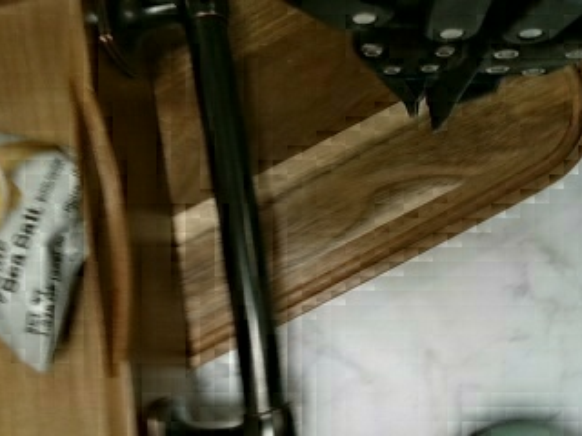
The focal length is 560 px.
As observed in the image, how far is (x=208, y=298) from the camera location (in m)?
0.349

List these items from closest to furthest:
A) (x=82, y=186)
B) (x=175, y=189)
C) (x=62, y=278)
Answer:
1. (x=82, y=186)
2. (x=62, y=278)
3. (x=175, y=189)

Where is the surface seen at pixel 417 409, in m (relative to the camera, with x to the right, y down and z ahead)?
(0.077, 0.117, 0.340)

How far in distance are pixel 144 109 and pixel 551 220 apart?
0.258 metres

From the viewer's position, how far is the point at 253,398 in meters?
0.269

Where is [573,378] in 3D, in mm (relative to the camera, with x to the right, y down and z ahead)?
(171, 97, 334)

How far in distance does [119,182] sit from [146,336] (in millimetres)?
77

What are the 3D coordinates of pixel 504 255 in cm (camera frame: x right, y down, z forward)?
(13.2, 2.3, 34.3)

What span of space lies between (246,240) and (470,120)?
16.3 cm

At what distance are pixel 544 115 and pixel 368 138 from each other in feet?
0.356

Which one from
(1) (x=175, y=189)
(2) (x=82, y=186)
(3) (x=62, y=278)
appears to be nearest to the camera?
(2) (x=82, y=186)

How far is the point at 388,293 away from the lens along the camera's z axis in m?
0.348

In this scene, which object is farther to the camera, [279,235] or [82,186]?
[279,235]

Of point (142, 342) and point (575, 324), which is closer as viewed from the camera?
point (142, 342)

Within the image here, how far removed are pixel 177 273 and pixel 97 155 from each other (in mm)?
102

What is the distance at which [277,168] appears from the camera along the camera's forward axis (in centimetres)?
35.1

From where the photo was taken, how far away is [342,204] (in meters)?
0.346

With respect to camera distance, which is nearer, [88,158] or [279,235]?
[88,158]

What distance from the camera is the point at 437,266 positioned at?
13.63 inches

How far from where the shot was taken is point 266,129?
353 millimetres

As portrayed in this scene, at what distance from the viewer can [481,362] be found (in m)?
0.339

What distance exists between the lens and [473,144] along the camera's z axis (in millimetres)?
341

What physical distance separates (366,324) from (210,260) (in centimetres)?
10.5
